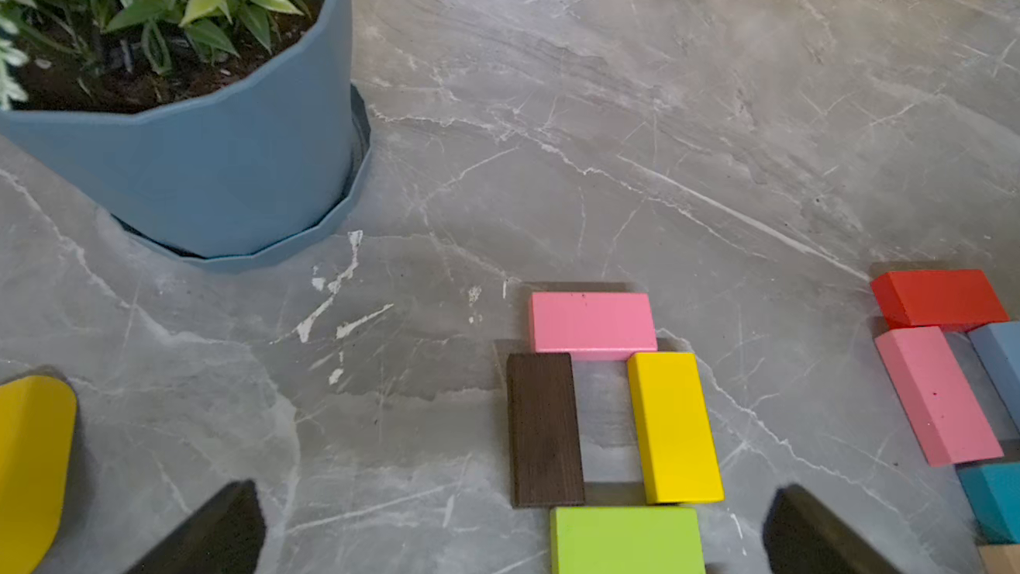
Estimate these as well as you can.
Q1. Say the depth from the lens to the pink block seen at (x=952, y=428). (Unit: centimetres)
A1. Maybe 25.1 cm.

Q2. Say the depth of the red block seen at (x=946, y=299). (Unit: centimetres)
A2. Maybe 28.4 cm.

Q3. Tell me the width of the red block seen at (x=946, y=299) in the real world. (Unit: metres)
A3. Just about 0.031 m.

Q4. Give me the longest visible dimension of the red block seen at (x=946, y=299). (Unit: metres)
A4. Maybe 0.065 m.

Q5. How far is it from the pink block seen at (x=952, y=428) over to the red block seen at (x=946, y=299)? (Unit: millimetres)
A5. Straight line: 68 mm.

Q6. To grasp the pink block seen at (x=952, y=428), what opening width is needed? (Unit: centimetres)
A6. Probably around 3.5 cm.

